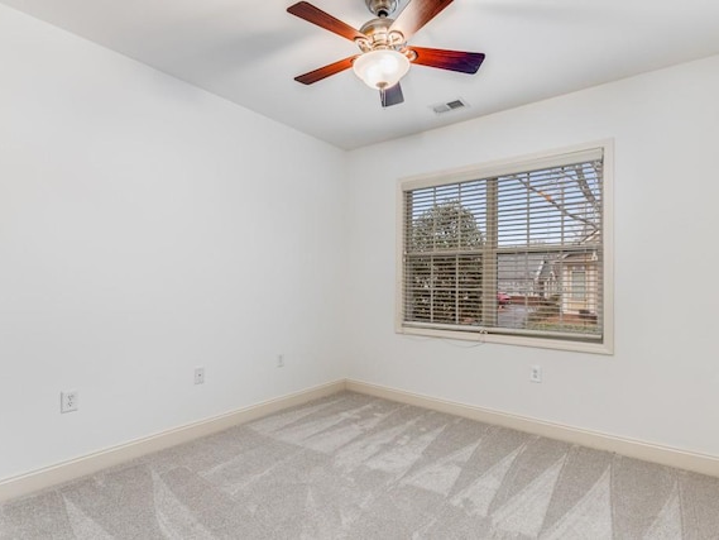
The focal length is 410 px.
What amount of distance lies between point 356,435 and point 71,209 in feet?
7.85

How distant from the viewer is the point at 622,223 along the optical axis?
2766 mm

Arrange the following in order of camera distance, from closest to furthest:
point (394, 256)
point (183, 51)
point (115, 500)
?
1. point (115, 500)
2. point (183, 51)
3. point (394, 256)

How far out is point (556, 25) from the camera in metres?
2.23

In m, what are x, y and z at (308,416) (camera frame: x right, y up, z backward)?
(-0.43, -1.24, -3.45)

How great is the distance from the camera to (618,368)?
2774 mm

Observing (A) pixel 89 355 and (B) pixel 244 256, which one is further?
(B) pixel 244 256

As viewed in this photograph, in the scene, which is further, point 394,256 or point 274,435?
point 394,256

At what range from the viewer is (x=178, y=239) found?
9.65 ft

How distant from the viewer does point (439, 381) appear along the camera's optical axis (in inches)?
144

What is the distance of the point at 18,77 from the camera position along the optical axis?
7.35ft

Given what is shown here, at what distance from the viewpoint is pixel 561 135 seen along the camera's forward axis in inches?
120

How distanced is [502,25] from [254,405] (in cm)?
321

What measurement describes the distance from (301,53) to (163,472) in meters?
2.68

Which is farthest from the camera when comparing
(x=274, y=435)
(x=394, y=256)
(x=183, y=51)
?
(x=394, y=256)

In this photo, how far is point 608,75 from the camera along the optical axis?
8.96ft

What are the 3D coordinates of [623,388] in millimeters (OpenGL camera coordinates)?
(1803, -811, -2754)

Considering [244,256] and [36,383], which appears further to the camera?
[244,256]

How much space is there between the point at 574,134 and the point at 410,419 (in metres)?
2.55

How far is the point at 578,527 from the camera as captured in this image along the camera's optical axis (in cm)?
192

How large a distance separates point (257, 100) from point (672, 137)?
294 centimetres

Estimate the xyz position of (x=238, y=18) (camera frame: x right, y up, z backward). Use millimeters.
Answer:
(-660, 1369, -2227)

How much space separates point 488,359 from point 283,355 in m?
1.78
